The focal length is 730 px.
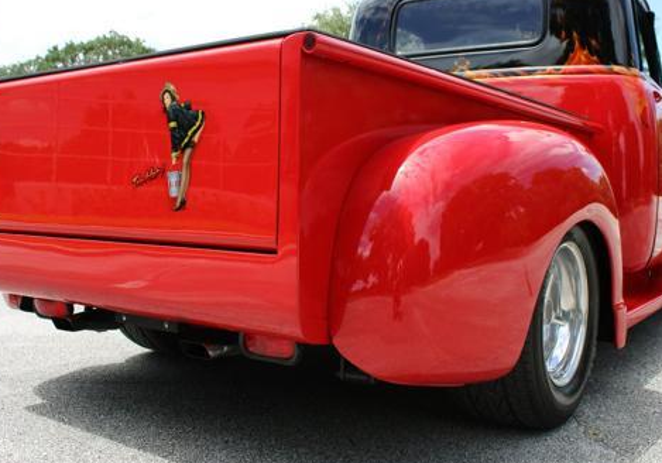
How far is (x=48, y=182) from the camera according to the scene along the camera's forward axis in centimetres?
282

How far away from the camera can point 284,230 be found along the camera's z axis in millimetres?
2077

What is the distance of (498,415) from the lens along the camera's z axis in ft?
8.65

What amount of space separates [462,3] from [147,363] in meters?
2.63

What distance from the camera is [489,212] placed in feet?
7.16

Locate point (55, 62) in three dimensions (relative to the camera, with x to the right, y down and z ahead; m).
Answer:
(-17.83, -10.95, 47.89)

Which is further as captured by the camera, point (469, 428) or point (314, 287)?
point (469, 428)

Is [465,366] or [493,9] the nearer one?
[465,366]

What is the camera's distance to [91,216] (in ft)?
8.69

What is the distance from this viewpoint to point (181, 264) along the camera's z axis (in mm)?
2341

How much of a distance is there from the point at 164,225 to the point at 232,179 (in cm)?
33

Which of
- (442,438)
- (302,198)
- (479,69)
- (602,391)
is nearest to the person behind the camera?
(302,198)

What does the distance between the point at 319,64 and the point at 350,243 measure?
20.6 inches

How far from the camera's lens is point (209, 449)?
258 centimetres

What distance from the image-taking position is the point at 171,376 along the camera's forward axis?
139 inches

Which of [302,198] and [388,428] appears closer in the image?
[302,198]

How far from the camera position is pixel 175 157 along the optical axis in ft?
7.71

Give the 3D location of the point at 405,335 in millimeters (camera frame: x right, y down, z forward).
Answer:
(213, 295, 2080)

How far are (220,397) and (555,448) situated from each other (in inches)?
55.2

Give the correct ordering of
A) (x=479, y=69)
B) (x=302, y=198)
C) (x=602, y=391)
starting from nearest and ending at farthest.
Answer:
(x=302, y=198) < (x=602, y=391) < (x=479, y=69)

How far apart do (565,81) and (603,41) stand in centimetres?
32

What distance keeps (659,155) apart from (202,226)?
2.93 meters

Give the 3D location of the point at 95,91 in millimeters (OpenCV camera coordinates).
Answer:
(-836, -500, 2620)
